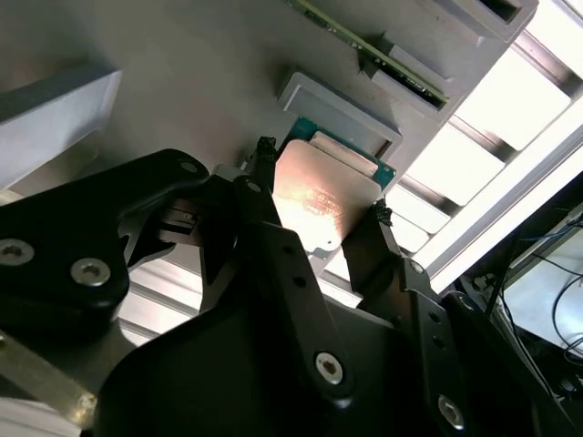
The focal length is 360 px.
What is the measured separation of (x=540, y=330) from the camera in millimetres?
1299

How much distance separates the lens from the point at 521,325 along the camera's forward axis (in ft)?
4.215

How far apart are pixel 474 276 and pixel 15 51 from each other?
1433 mm

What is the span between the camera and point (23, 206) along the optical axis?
0.230 feet

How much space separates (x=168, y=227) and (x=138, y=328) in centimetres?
20.1

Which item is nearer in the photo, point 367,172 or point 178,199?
point 178,199

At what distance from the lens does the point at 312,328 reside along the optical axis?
0.068m

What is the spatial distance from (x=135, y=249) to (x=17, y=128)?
55mm

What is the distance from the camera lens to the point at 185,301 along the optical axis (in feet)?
0.828

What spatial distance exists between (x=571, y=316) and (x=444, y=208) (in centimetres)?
142.6

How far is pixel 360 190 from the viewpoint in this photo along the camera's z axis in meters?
0.141

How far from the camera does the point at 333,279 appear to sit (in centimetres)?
23.8

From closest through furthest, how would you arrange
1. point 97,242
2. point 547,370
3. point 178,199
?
point 97,242, point 178,199, point 547,370

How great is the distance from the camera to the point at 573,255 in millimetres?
1099

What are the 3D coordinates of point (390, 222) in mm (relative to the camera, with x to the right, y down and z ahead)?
(39, 2, 141)

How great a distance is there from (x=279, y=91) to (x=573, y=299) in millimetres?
1460

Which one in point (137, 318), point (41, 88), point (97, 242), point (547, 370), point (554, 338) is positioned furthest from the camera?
point (547, 370)

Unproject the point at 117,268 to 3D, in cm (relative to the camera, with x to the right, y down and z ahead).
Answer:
(-3.2, 1.0, 6.8)

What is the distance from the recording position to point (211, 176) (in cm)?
11.5

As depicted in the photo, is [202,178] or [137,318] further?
[137,318]

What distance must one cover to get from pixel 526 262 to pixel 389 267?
1.232 m

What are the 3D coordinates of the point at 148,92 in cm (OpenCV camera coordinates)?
(-6.6, -5.8, 16.7)

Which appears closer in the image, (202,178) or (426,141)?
(202,178)
